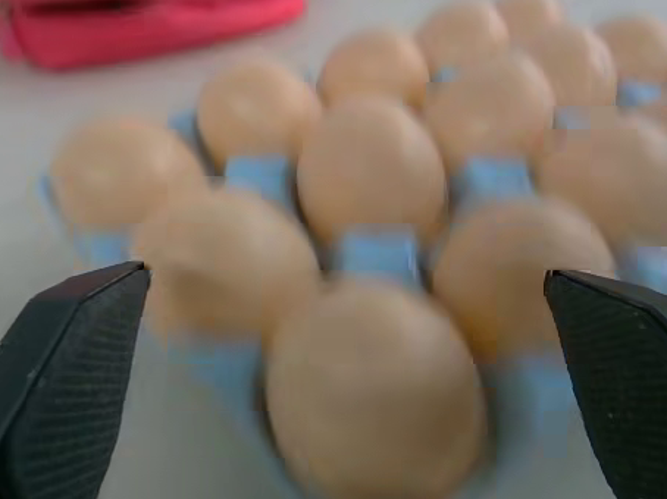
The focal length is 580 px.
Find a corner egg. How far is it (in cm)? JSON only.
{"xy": [376, 392], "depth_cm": 9.2}
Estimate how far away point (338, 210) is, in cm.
14.1
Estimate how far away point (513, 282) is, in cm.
11.2
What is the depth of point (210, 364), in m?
0.115
